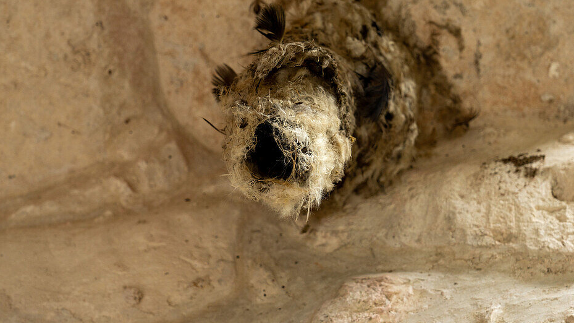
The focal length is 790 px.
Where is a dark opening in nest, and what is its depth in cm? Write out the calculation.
Position in the image: (269, 155)
Edges: (258, 124), (278, 179)
Size in the image = sqrt((278 - 258)**2 + (179 - 124)**2) = 59 px
Real size ~ 4.4 cm
Depth = focal length * real size / size in the image = 790 * 4.4 / 59 = 58.9 cm
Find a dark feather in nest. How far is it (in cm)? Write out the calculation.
Position in the image: (374, 93)
Edges: (369, 119), (380, 64)
Size in the image = sqrt((380 - 369)**2 + (119 - 64)**2) = 56 px
Real size ~ 5.1 cm
Depth = focal length * real size / size in the image = 790 * 5.1 / 56 = 71.9 cm
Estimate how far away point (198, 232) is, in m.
0.779
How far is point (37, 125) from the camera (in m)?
0.794
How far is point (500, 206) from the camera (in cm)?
72.5
